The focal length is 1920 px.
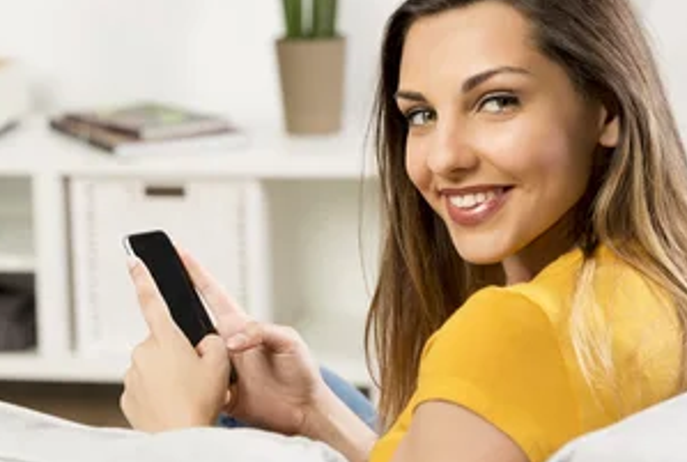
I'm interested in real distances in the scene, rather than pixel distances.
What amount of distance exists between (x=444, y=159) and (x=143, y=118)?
2.23m

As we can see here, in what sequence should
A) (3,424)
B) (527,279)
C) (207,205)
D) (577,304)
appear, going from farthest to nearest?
(207,205) > (527,279) > (577,304) > (3,424)

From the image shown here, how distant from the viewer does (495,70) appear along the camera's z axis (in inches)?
60.7

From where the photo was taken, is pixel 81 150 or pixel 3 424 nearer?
pixel 3 424

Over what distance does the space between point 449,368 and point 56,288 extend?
2.62m

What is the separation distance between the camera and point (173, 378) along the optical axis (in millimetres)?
1566

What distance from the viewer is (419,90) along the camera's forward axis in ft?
5.23

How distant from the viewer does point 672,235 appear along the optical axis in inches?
59.1

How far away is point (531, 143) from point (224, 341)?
0.32m

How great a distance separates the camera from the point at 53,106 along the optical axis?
4074mm

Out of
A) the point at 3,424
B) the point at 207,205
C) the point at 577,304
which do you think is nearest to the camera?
the point at 3,424

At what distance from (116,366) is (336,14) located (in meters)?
0.82

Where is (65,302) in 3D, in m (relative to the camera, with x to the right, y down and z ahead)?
(-0.54, 0.14, 3.74)

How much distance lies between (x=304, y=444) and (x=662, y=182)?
0.65m

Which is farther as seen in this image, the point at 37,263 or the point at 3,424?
the point at 37,263

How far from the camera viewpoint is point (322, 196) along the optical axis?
3.90 m

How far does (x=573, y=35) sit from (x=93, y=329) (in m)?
2.33

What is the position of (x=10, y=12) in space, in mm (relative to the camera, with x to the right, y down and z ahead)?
(-704, -461, 4039)

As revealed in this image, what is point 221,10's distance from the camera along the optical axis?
3975 mm

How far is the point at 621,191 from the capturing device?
4.99 feet

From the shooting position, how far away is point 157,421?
5.11ft

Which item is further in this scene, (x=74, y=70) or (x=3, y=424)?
(x=74, y=70)

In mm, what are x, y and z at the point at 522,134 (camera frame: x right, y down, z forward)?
(142, -77, 1533)
